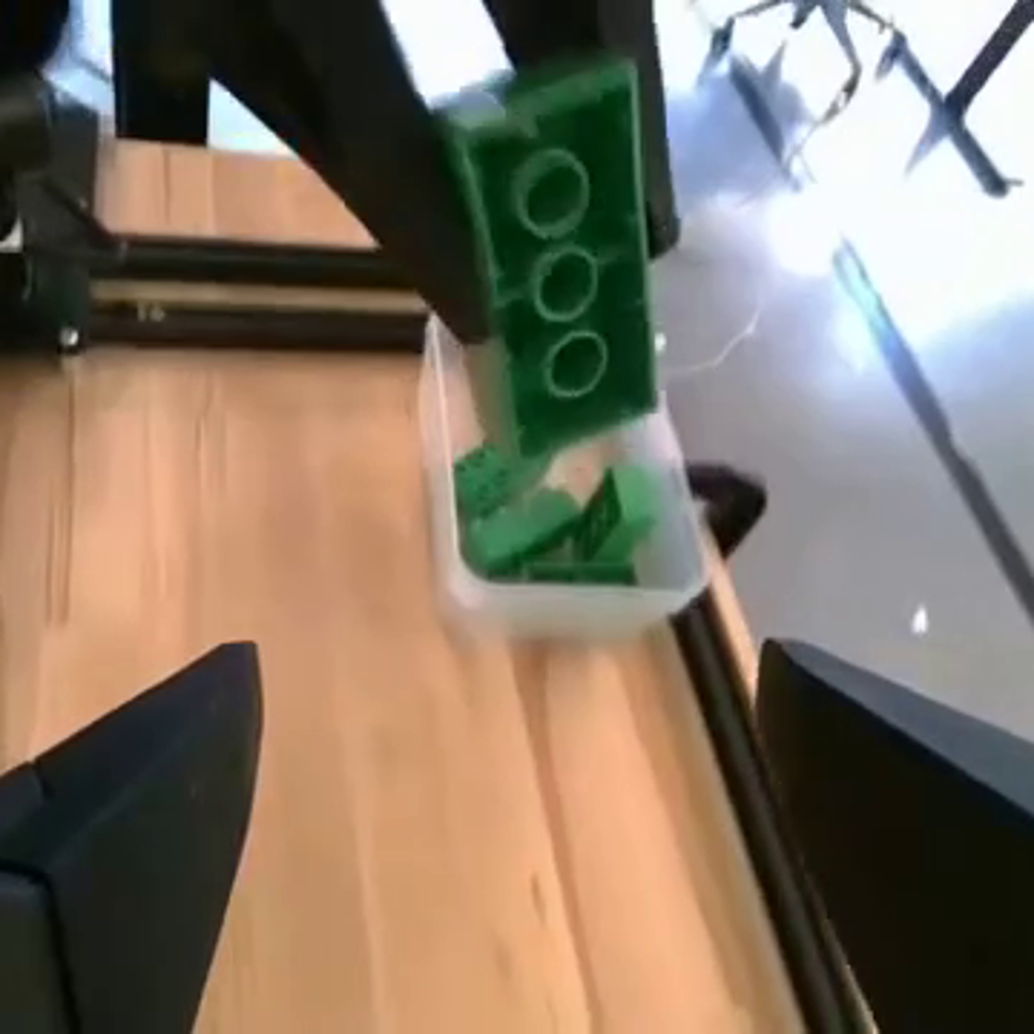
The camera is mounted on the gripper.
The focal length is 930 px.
the green block at column 538, row 130 length estimate = 6.5 centimeters
